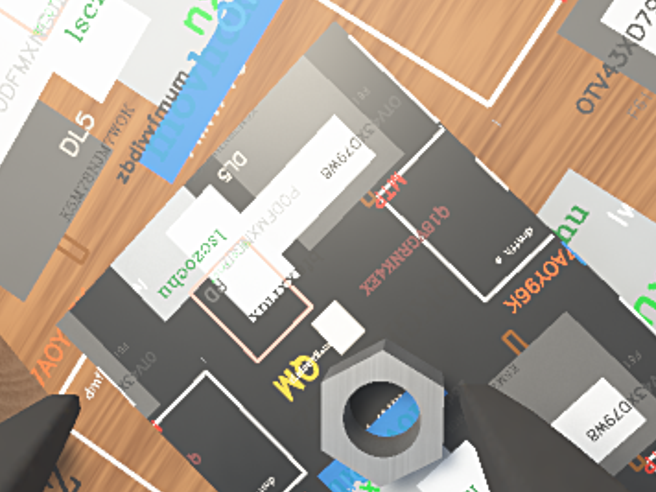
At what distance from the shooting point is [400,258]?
0.780 feet

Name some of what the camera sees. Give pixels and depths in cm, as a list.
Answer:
- book (459, 290): 23.6 cm
- nut (376, 448): 23.0 cm

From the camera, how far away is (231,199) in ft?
0.802

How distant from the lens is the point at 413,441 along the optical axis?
0.727 ft

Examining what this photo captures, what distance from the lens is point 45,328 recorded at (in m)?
0.272

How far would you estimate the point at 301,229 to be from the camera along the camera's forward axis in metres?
0.242

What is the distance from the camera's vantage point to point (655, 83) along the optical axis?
237mm

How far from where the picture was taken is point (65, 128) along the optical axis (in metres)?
0.266
